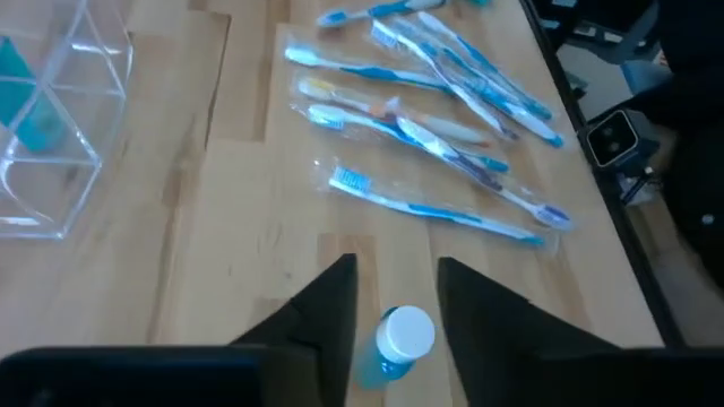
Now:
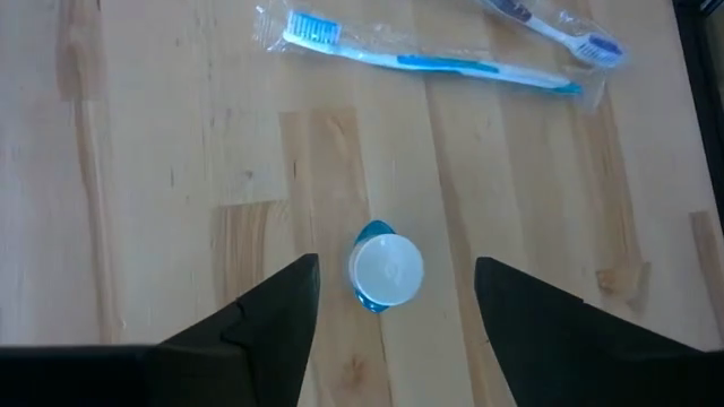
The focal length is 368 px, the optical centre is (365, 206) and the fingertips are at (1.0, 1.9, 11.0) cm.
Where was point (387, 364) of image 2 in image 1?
out of view
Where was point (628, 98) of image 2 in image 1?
[578, 252]
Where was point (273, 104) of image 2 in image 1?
[315, 227]
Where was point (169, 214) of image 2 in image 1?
[221, 298]
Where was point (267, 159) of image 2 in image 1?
[304, 266]
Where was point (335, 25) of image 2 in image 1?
[367, 178]
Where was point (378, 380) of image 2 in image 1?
out of view
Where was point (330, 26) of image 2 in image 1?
[364, 179]
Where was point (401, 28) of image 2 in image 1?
[412, 186]
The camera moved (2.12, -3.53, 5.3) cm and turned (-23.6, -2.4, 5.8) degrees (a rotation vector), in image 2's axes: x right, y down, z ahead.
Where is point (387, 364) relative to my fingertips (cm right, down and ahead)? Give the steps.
In image 1: out of view, so can't triangulate
Estimated depth ≈ 19.6 cm
Right of the camera = (x - centre x) × depth / focal length = (387 - 365) × 19.6 / 368 = 1.2 cm
Down from the camera = (y - centre y) × depth / focal length = (364 - 206) × 19.6 / 368 = 8.4 cm
From the fingertips = (right, down, depth) - fingertips = (1.2, 8.4, 19.6) - (1.0, 1.9, 11.0) = (0.2, 6.5, 8.6) cm
Would the fingertips close on that exact spot? no
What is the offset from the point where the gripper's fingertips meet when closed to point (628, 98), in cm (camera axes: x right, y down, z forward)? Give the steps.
In image 1: (578, 252)
Lens distortion: small
Corrected for the turn = (578, 252) rotated by (23.6, 2.4, -5.8) degrees = (606, 72)
Disparity in y = 72 - 98 = -26 px
Pixels from centre = 72 - 206 = -134 px
Depth = (focal length × move down - pixels from centre × move ahead) / disparity = (368 × (-3.53) - (-134) × 5.3) / (-26) = (-1299.04 - (-710.2)) / (-26) = -588.84 / (-26) = 22.6 cm
Right of the camera ≈ 16.4 cm
Down from the camera ≈ -6.8 cm
From the fingertips = (right, down, depth) - fingertips = (16.4, -6.8, 22.6) - (1.0, 1.9, 11.0) = (15.4, -8.7, 11.6) cm
Would the fingertips close on that exact spot? no
